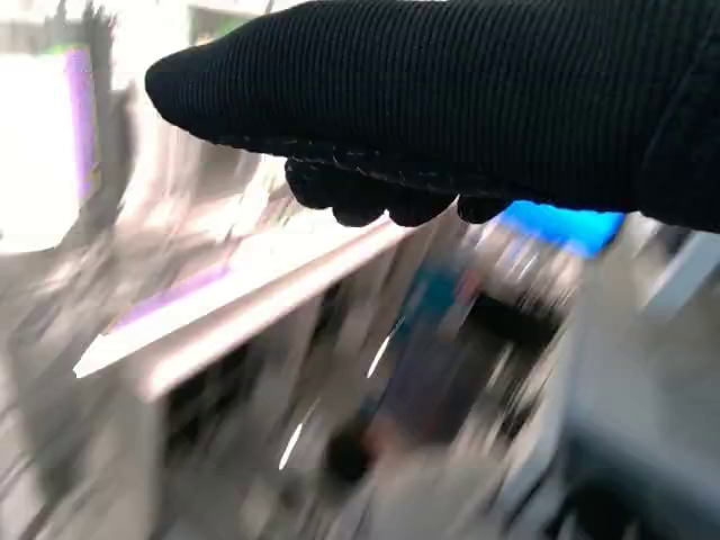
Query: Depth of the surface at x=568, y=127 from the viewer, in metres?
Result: ~0.050 metres
